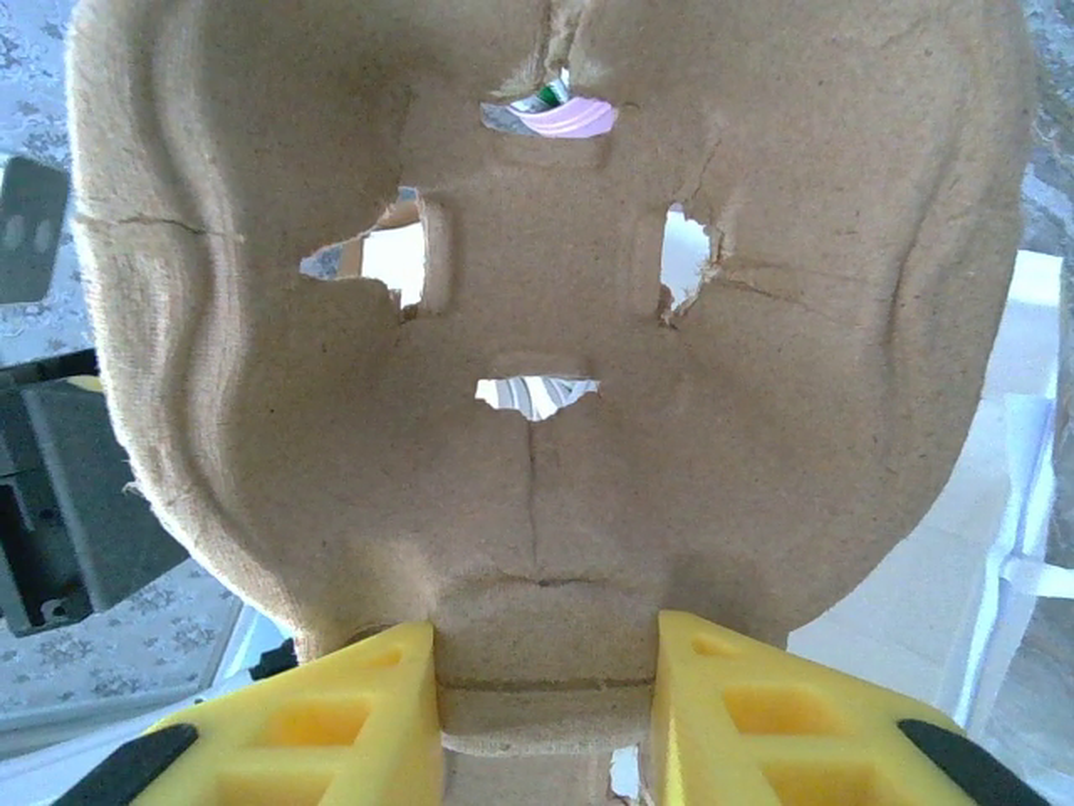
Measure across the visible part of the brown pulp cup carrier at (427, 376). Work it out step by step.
Physical size: about 10.4 cm
Endpoints: (103, 376), (982, 376)
Apparent size = 982 - 103 = 879 px
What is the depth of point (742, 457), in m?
0.099
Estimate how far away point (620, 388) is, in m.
0.112
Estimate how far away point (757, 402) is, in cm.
9.9
